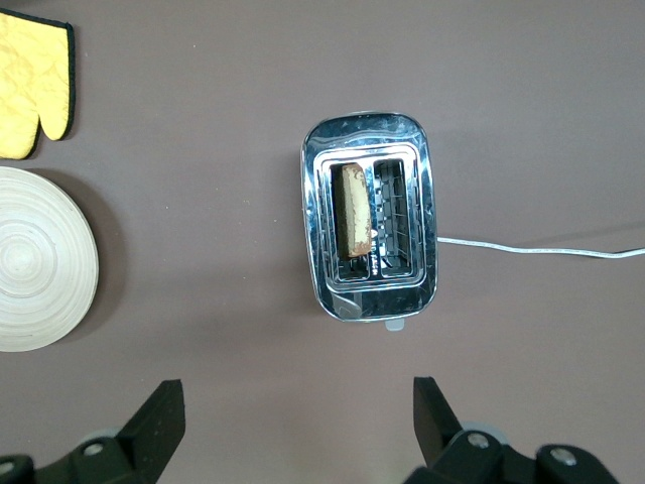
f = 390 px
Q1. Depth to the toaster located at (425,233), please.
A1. 467 mm

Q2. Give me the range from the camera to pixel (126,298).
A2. 667 mm

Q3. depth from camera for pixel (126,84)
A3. 626 mm

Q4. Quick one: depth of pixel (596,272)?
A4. 639 mm

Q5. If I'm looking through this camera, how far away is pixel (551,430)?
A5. 672 mm

